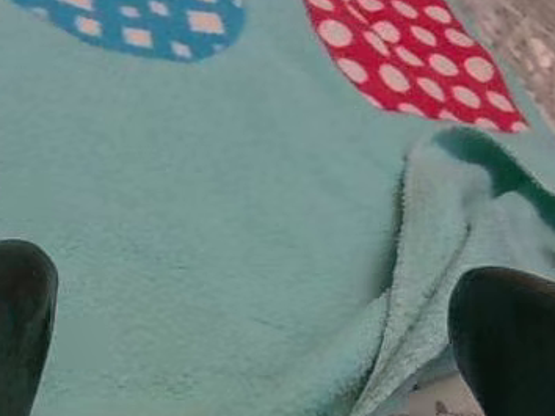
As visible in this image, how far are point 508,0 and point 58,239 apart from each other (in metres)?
0.511

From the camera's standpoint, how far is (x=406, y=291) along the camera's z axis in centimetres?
20.9

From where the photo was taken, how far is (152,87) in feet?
0.830

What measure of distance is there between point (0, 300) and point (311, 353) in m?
0.125

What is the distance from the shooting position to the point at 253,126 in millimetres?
265

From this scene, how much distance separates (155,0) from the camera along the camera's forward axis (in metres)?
0.302

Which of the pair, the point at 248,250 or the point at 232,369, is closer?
the point at 232,369

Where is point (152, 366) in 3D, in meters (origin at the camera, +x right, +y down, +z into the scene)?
(-0.033, 0.042, 0.163)

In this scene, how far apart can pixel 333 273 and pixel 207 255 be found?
0.047 m

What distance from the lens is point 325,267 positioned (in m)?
0.224

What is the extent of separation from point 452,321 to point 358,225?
144mm

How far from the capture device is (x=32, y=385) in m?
0.087

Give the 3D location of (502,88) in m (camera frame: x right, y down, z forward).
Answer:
(0.140, -0.074, 0.416)

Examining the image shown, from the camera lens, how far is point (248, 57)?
0.993 ft

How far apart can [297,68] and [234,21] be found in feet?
0.131

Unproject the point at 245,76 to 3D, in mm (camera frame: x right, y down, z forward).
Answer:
(-15, -59, 290)

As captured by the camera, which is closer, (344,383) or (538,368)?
(538,368)

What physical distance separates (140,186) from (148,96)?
0.051 metres

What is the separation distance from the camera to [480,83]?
16.16 inches

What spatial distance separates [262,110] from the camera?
277 millimetres

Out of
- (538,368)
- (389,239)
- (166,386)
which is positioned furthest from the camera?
(389,239)

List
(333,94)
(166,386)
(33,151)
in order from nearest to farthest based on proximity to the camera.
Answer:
(166,386) < (33,151) < (333,94)
